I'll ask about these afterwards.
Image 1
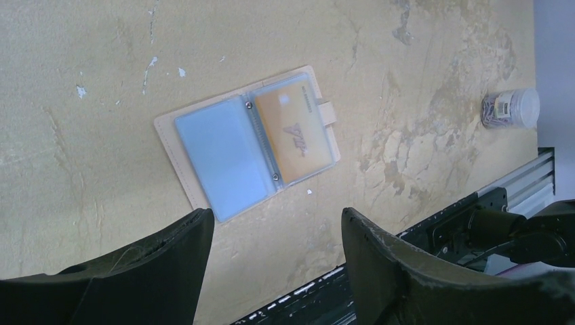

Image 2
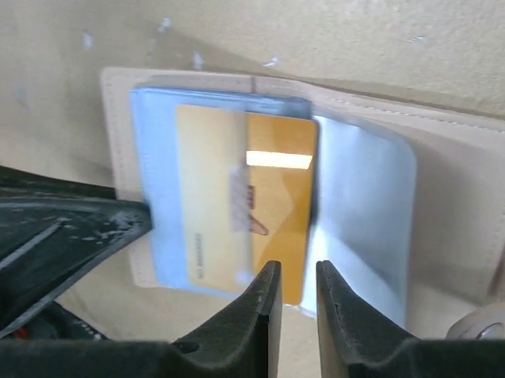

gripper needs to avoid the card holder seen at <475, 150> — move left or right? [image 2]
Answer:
left
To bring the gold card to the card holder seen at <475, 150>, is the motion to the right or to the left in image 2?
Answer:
right
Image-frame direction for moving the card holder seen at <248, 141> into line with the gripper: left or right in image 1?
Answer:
right
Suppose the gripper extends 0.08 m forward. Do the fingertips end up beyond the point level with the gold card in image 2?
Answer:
yes
